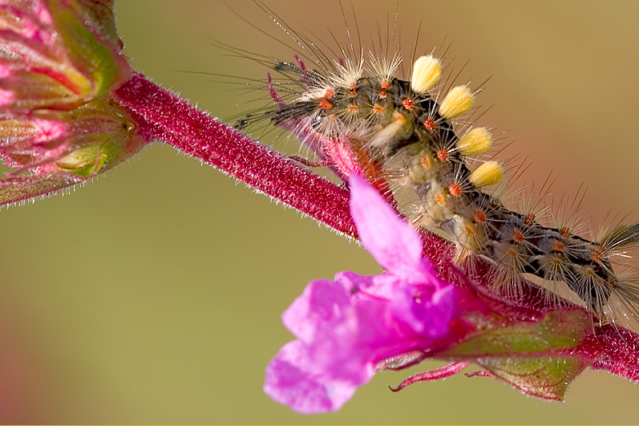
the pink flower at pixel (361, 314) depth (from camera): 6.5 centimetres
